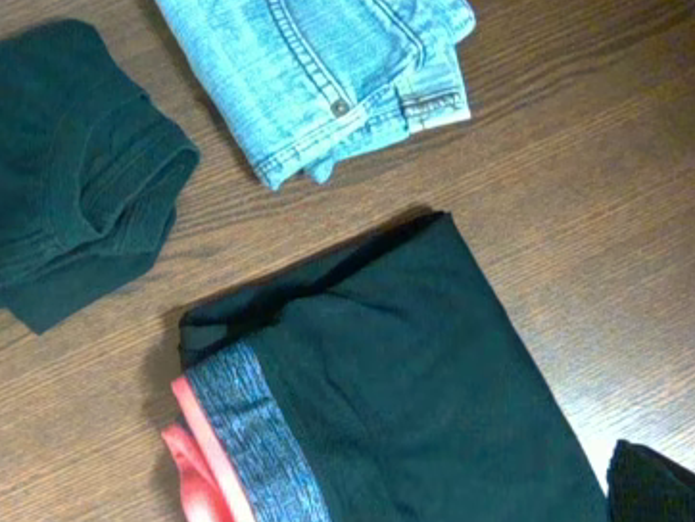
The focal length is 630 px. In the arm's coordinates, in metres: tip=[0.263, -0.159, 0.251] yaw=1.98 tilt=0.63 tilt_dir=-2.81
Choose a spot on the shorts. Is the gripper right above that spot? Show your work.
Shorts: at (402, 419)
Where the gripper would land: (241, 416)
Gap right in the picture ≈ 0.085 m
Gap up in the picture ≈ -0.002 m
Picture right, in the arm's axes = (cos(yaw), sin(yaw)) = (cos(1.98), sin(1.98)) = (-0.398, 0.917)
Picture up, in the arm's axes = (-sin(yaw), cos(yaw)) = (-0.917, -0.398)
Move = gap right × picture right + gap up × picture up = 0.085 × (-0.398, 0.917) + (-0.002) × (-0.917, -0.398) = (-0.032, 0.079) m
Goal = tip + move = (0.263, -0.159) + (-0.032, 0.079) = (0.231, -0.080) m
Distance to move = √((-0.032)² + 0.079²) = 0.085 m
Lined up (within 0.02 m)? 0.085 ≥ 0.02, so no
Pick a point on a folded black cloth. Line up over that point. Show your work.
Folded black cloth: at (20, 167)
Where the gripper would land: (241, 416)
Gap right in the picture ≈ -0.121 m
Gap up in the picture ≈ 0.130 m
Picture right, in the arm's axes = (cos(yaw), sin(yaw)) = (cos(1.98), sin(1.98)) = (-0.398, 0.917)
Picture up, in the arm's axes = (-sin(yaw), cos(yaw)) = (-0.917, -0.398)
Move = gap right × picture right + gap up × picture up = -0.121 × (-0.398, 0.917) + 0.130 × (-0.917, -0.398) = (-0.071, -0.163) m
Goal = tip + move = (0.263, -0.159) + (-0.071, -0.163) = (0.192, -0.322) m
Distance to move = √((-0.071)² + (-0.163)²) = 0.178 m
Lined up before moving (within 0.02 m)? 0.178 ≥ 0.02, so no
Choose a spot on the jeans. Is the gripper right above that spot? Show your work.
Jeans: at (308, 33)
Where the gripper would land: (241, 416)
Gap right in the picture ≈ 0.035 m
Gap up in the picture ≈ 0.208 m
Picture right, in the arm's axes = (cos(yaw), sin(yaw)) = (cos(1.98), sin(1.98)) = (-0.398, 0.917)
Picture up, in the arm's axes = (-sin(yaw), cos(yaw)) = (-0.917, -0.398)
Move = gap right × picture right + gap up × picture up = 0.035 × (-0.398, 0.917) + 0.208 × (-0.917, -0.398) = (-0.205, -0.051) m
Goal = tip + move = (0.263, -0.159) + (-0.205, -0.051) = (0.058, -0.210) m
Distance to move = √((-0.205)² + (-0.051)²) = 0.211 m
Lined up (within 0.02 m)? 0.211 ≥ 0.02, so no
